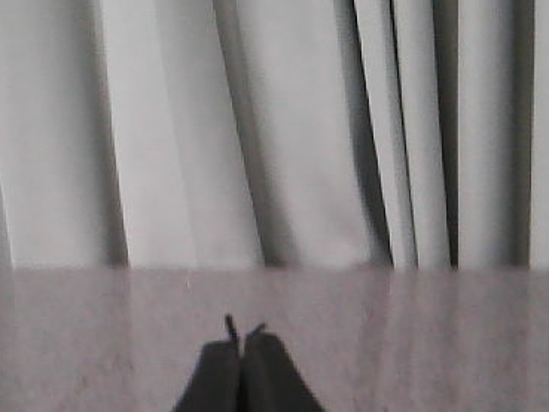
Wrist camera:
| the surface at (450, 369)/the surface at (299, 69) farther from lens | The surface at (299, 69) |
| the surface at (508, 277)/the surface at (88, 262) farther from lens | The surface at (88, 262) |
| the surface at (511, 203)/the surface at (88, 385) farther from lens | The surface at (511, 203) |
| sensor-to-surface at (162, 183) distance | 66.4cm |
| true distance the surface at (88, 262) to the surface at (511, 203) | 39.5cm |
